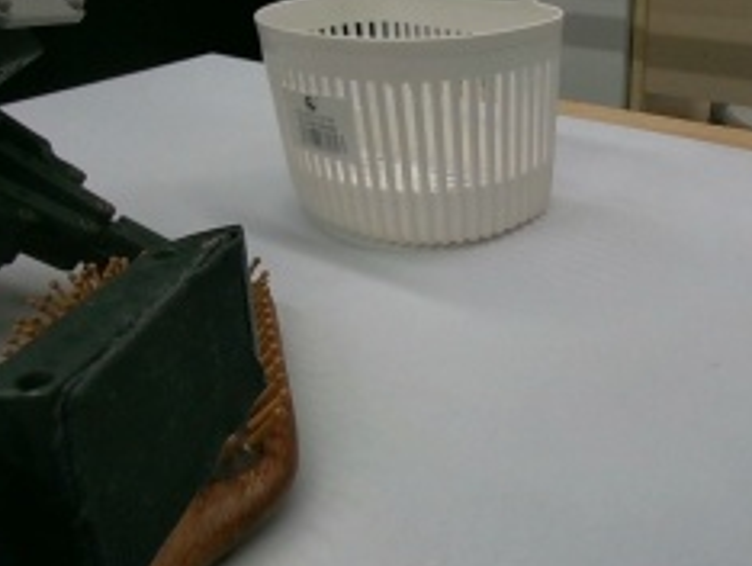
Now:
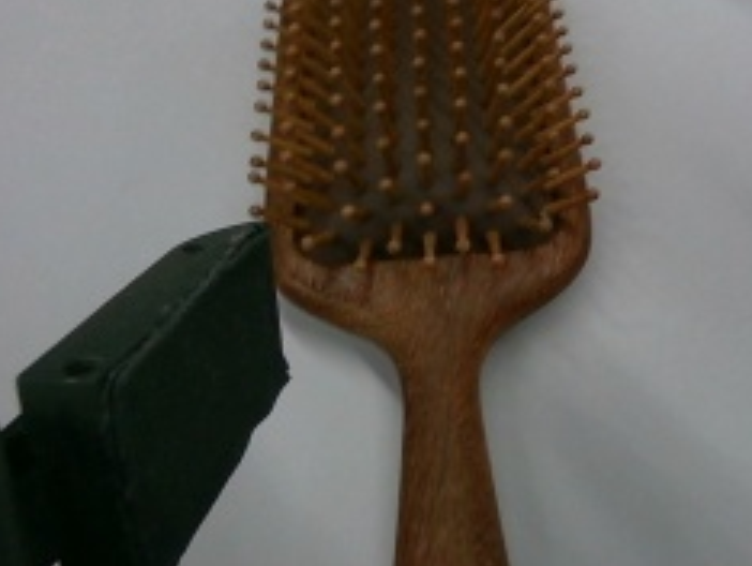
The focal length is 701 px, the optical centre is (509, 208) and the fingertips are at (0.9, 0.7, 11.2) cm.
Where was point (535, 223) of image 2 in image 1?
[231, 456]
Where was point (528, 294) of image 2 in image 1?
[229, 516]
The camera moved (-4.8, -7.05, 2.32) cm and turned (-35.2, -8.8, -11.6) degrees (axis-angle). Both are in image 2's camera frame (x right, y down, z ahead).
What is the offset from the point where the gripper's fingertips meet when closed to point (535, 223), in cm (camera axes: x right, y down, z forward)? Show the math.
In image 1: (231, 456)
Lens distortion: small
Without the rotation = (231, 456) rotated by (35.2, 8.8, 11.6) degrees = (353, -37)
Parallax in y = -37 − 223 = -260 px
Pixels from centre = -37 − 208 = -245 px
Depth = (focal length × move down − pixels from centre × move ahead) / parallax = (701 × (-7.05) − (-245) × 2.32) / (-260) = (-4942.05 − (-568.4)) / (-260) = -4373.65 / (-260) = 16.8 cm
Right of the camera = (x − centre x) × depth / focal length = (535 − 509) × 16.8 / 701 = 0.6 cm
Down from the camera = (y − centre y) × depth / focal length = (223 − 208) × 16.8 / 701 = 0.4 cm
From the fingertips = (right, down, depth) − fingertips = (0.6, 0.4, 16.8) − (0.9, 0.7, 11.2) = (-0.3, -0.3, 5.6) cm
Is that point where the fingertips would close? no
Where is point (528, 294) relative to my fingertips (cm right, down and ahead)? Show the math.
In image 1: (229, 516)
Lens distortion: small
Without the rotation = (229, 516) rotated by (35.2, 8.8, 11.6) degrees = (351, 18)
Parallax in y = 18 − 294 = -276 px
Pixels from centre = 18 − 208 = -190 px
Depth = (focal length × move down − pixels from centre × move ahead) / parallax = (701 × (-7.05) − (-190) × 2.32) / (-276) = (-4942.05 − (-440.8)) / (-276) = -4501.25 / (-276) = 16.3 cm
Right of the camera = (x − centre x) × depth / focal length = (528 − 509) × 16.3 / 701 = 0.4 cm
Down from the camera = (y − centre y) × depth / focal length = (294 − 208) × 16.3 / 701 = 2.0 cm
From the fingertips = (right, down, depth) − fingertips = (0.4, 2.0, 16.3) − (0.9, 0.7, 11.2) = (-0.5, 1.3, 5.1) cm
Is that point where the fingertips would close? no
